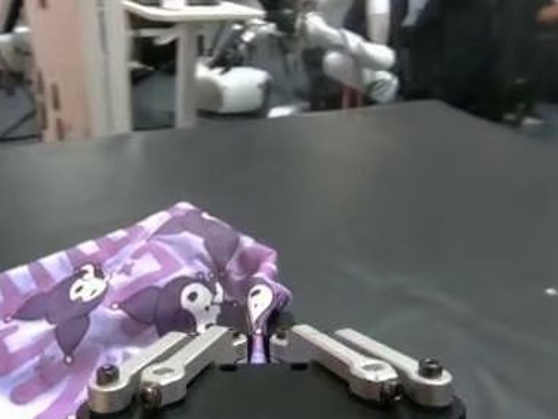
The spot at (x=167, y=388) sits 15.6 cm from the camera.
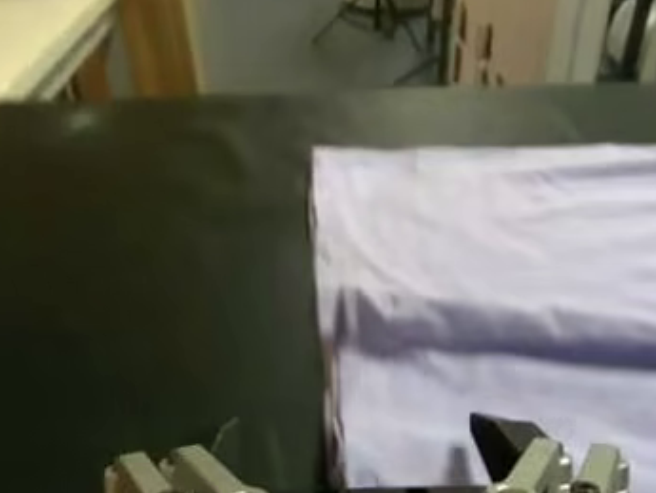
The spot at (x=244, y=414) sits 27.6 cm from the camera.
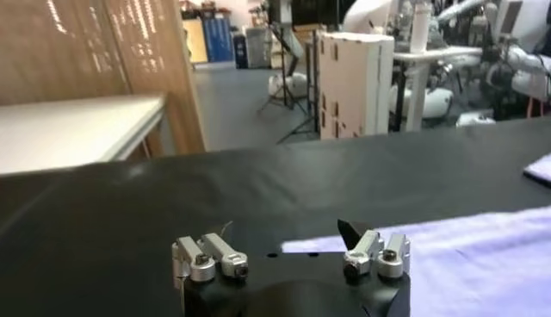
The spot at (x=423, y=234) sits 23.3 cm from the camera.
